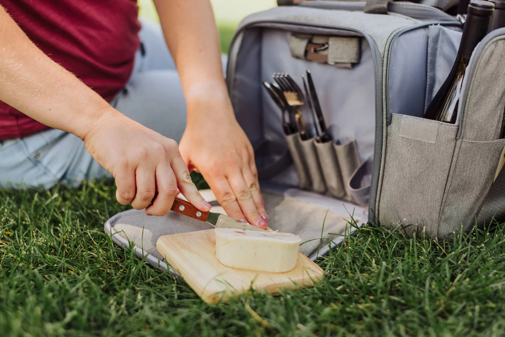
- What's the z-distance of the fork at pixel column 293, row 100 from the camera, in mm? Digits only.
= 1099
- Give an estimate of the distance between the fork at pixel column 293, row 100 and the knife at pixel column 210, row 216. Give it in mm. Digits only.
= 280
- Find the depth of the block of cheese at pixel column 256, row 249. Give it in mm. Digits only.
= 839
